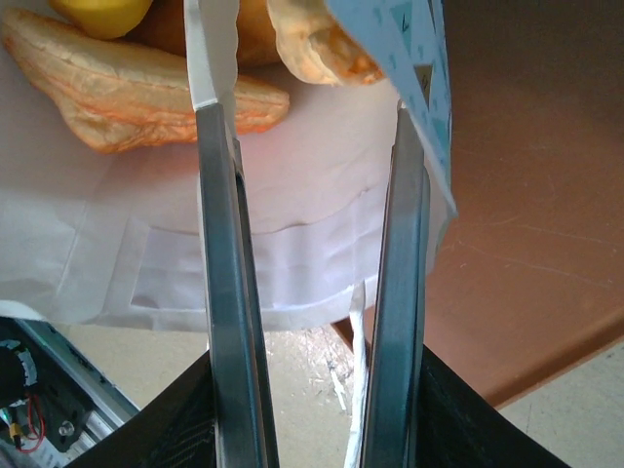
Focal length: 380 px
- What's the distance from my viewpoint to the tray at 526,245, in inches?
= 9.3
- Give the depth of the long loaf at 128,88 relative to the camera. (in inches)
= 6.5
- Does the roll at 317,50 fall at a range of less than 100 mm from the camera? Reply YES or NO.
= NO
